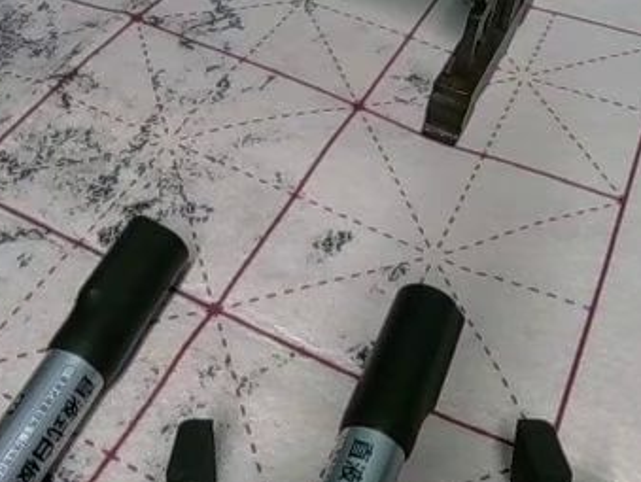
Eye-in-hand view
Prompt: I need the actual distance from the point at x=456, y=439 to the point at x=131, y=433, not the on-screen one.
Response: about 3.3 inches

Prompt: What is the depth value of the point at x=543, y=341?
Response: about 8.4 inches

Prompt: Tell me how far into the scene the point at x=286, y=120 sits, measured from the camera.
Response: about 10.5 inches

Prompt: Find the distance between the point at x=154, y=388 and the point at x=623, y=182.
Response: about 6.6 inches

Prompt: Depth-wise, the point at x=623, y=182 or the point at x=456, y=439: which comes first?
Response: the point at x=456, y=439

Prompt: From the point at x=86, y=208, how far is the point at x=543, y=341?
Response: about 5.8 inches

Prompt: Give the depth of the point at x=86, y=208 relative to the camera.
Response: about 9.4 inches

